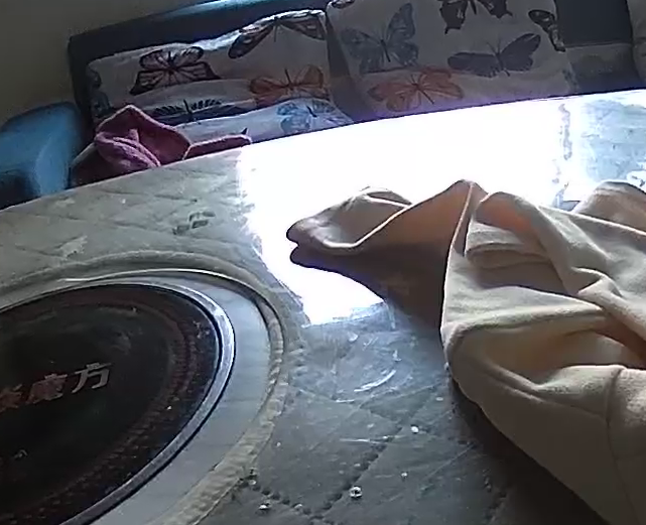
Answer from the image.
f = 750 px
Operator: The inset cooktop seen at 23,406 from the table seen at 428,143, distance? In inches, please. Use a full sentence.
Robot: The 3D distance between the inset cooktop seen at 23,406 and the table seen at 428,143 comes to 15.2 inches.
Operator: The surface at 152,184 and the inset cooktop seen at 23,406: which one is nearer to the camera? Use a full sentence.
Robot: From the camera's viewpoint, the closer of the surface at 152,184 and the inset cooktop seen at 23,406 is the inset cooktop seen at 23,406.
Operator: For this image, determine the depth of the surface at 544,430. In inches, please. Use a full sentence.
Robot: From the lens, the surface at 544,430 is about 8.4 inches away.
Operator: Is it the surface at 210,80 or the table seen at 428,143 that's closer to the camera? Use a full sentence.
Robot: In the comparison between the surface at 210,80 and the table seen at 428,143, the closer to the camera is the table seen at 428,143.
